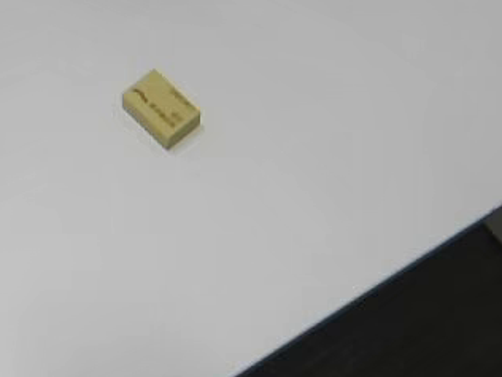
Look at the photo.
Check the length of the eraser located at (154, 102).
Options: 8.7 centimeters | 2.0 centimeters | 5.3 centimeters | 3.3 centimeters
3.3 centimeters
